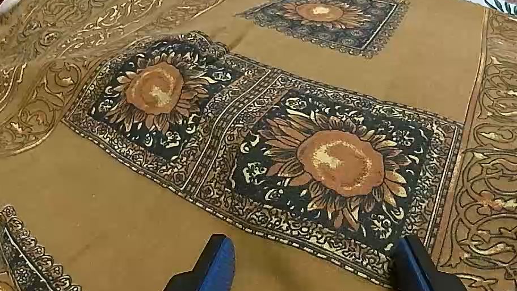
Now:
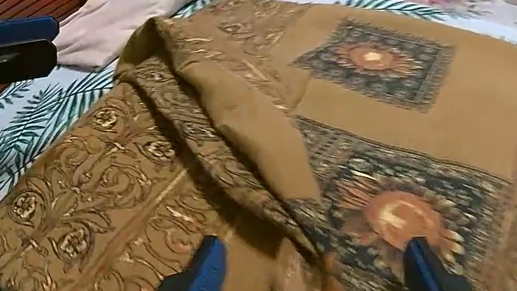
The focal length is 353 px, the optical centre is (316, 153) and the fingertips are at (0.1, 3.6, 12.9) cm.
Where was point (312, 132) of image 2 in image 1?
[247, 70]
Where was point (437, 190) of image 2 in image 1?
[380, 130]
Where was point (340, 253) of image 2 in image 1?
[268, 194]
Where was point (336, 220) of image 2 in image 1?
[265, 159]
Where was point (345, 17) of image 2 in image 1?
out of view
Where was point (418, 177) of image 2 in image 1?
[359, 117]
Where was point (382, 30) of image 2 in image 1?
out of view
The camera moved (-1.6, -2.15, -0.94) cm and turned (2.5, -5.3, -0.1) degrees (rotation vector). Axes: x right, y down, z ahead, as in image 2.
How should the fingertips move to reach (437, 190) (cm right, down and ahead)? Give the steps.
In image 1: (380, 130)
Lens distortion: small
Corrected for the turn = (380, 130) rotated by (-2.5, 5.3, 0.1) degrees = (414, 145)
Parallax in y = 145 - 190 = -45 px
Pixels from centre = 145 - 153 = -8 px
Depth = (focal length * move down - pixels from centre * move ahead) / parallax = (353 * (-2.15) - (-8) * (-0.94)) / (-45) = (-758.95 - 7.52) / (-45) = -766.47 / (-45) = 17.0 cm
Right of the camera: about 6.1 cm
Down from the camera: about 1.8 cm
Offset = (right, down, depth) - fingertips = (6.1, 1.8, 17.0) - (0.1, 3.6, 12.9) = (6.0, -1.8, 4.1) cm
Between the fingers? no
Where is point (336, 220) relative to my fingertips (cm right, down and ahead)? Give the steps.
In image 1: (265, 159)
Lens distortion: small
Corrected for the turn = (265, 159) rotated by (-2.5, 5.3, 0.1) degrees = (298, 174)
Parallax in y = 174 - 220 = -46 px
Pixels from centre = 174 - 153 = 21 px
Depth = (focal length * move down - pixels from centre * move ahead) / parallax = (353 * (-2.15) - 21 * (-0.94)) / (-46) = (-758.95 - (-19.74)) / (-46) = -739.21 / (-46) = 16.1 cm
Right of the camera = (x - centre x) * depth / focal length = (336 - 316) * 16.1 / 353 = 0.9 cm
Down from the camera = (y - centre y) * depth / focal length = (220 - 153) * 16.1 / 353 = 3.1 cm
Offset = (right, down, depth) - fingertips = (0.9, 3.1, 16.1) - (0.1, 3.6, 12.9) = (0.8, -0.5, 3.2) cm
Between the fingers? no
